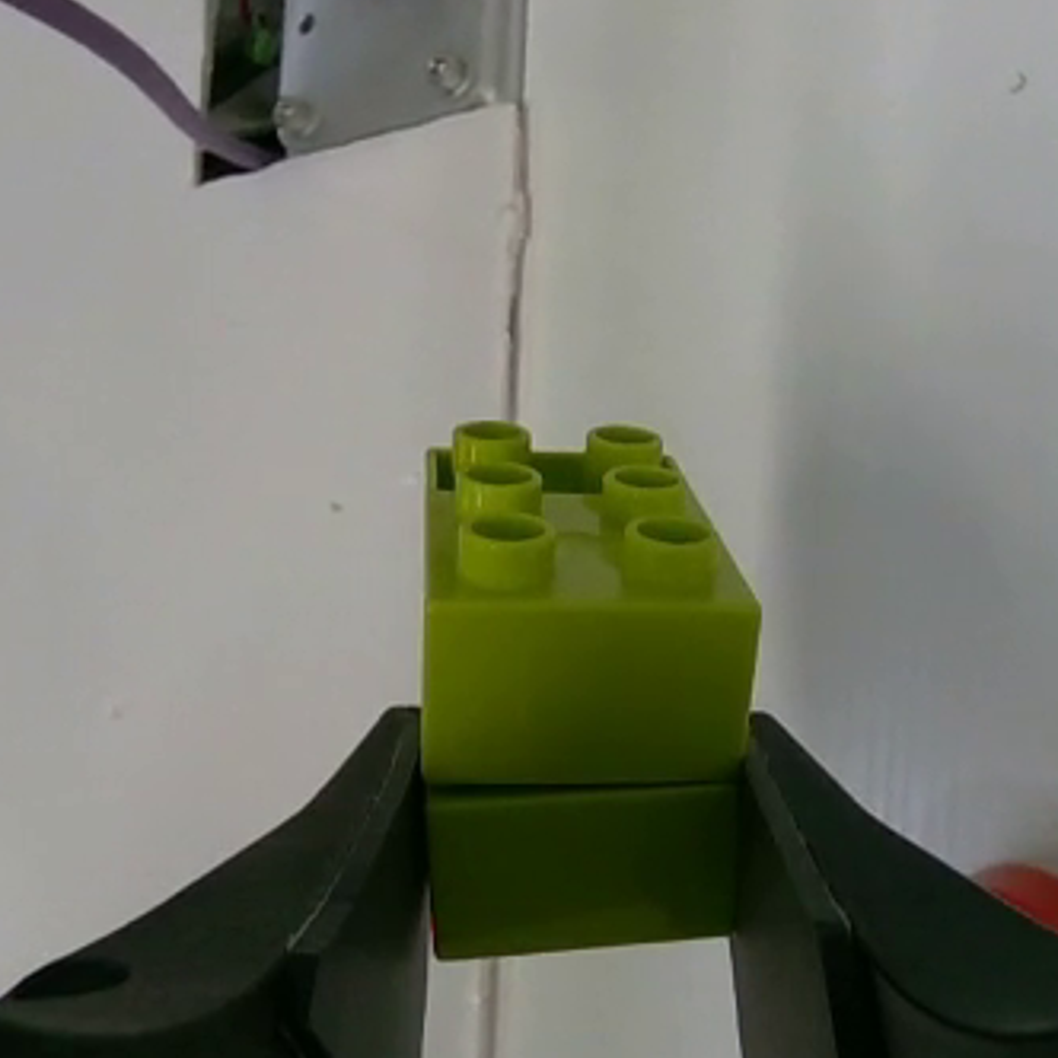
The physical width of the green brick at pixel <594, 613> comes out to 31 mm.
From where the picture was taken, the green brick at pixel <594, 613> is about 117 mm away.
